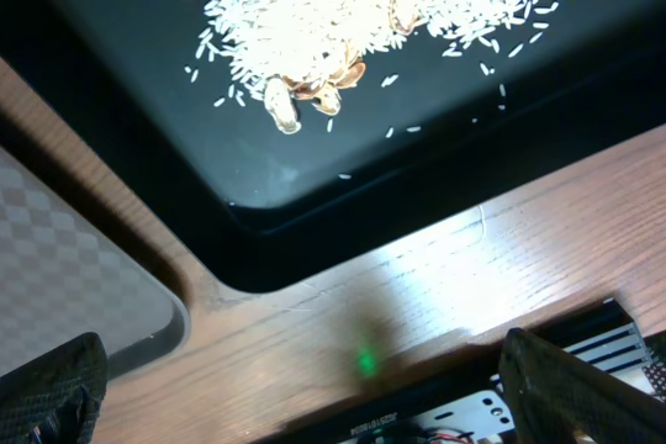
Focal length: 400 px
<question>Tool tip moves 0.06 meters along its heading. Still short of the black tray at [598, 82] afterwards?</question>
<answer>yes</answer>
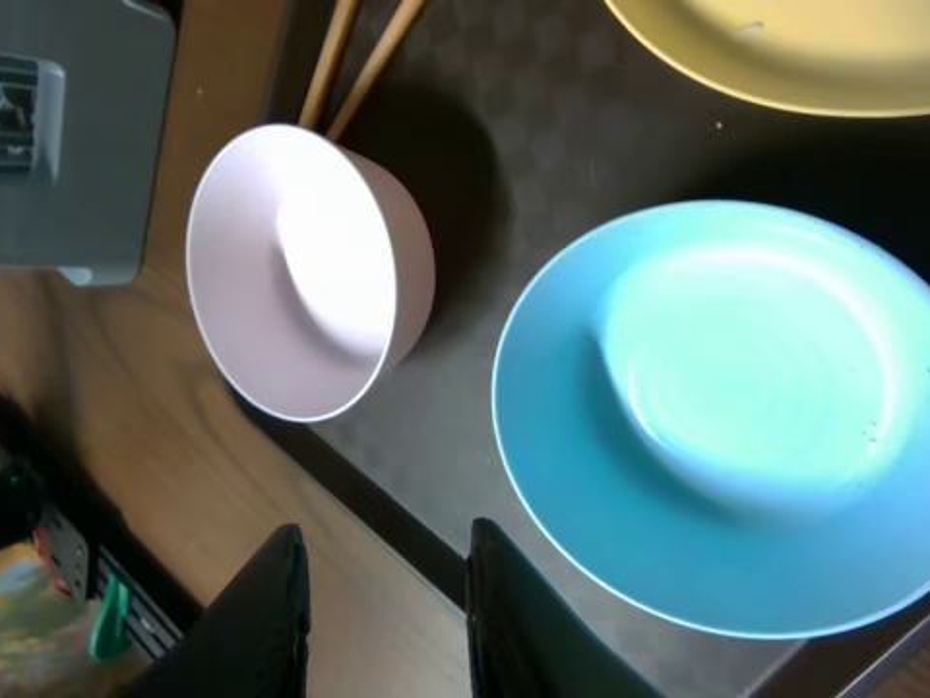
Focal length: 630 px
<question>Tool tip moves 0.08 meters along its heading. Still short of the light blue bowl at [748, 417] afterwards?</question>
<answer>yes</answer>
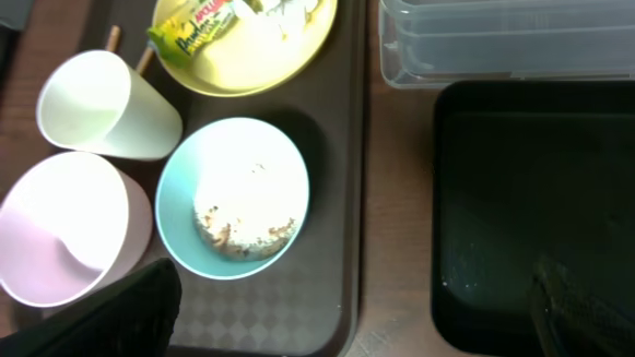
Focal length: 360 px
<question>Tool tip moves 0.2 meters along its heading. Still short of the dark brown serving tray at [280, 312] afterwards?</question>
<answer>no</answer>
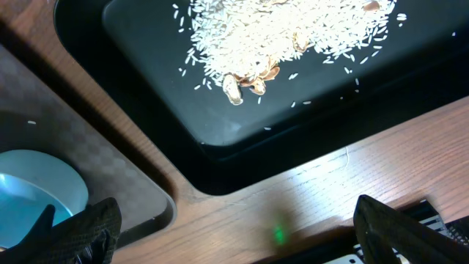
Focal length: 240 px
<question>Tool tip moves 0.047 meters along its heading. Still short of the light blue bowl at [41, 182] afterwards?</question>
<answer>yes</answer>
